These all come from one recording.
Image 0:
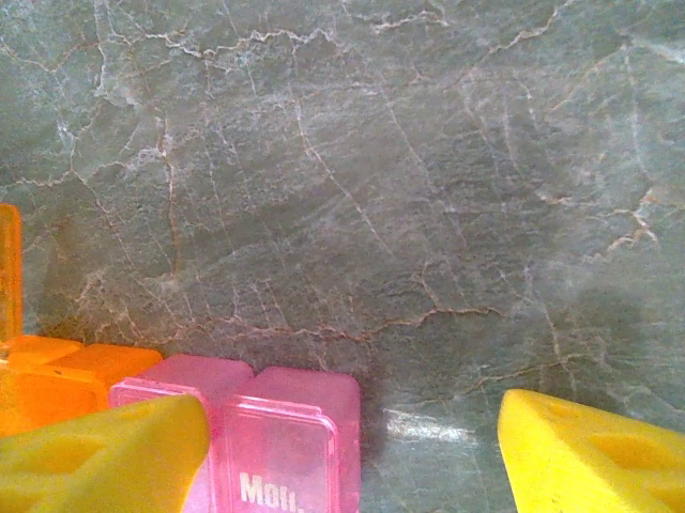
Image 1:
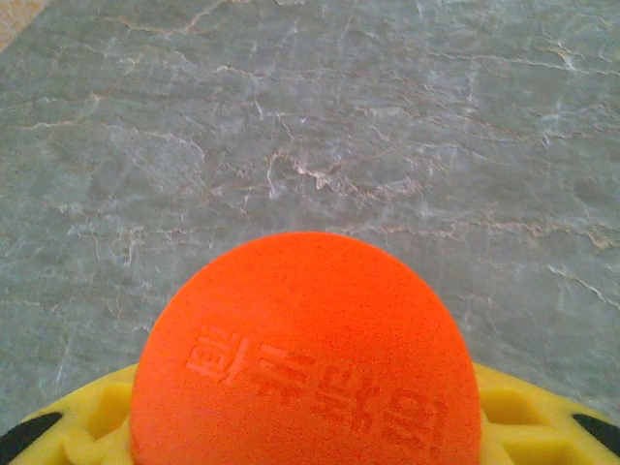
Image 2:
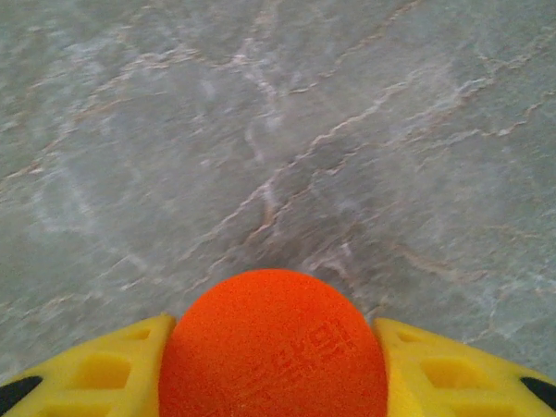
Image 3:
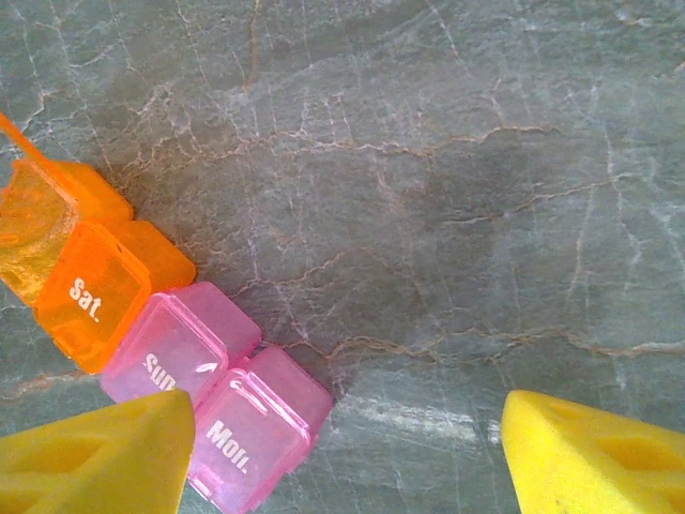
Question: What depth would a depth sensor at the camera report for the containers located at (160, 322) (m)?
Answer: ~0.111 m.

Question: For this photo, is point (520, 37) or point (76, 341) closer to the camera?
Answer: Point (520, 37).

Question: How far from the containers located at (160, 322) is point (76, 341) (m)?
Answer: ~0.031 m.

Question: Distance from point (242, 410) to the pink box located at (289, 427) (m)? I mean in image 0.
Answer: ~0.011 m.

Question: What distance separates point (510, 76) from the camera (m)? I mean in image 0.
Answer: ~0.082 m.

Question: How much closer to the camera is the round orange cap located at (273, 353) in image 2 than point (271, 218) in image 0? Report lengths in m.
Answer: 0.027 m.

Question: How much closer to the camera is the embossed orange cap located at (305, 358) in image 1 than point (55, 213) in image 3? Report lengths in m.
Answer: 0.064 m.

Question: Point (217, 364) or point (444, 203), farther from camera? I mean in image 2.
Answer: Point (444, 203).

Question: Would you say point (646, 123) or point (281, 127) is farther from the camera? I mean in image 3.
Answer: Point (281, 127).

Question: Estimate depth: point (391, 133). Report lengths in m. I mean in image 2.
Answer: ~0.114 m.

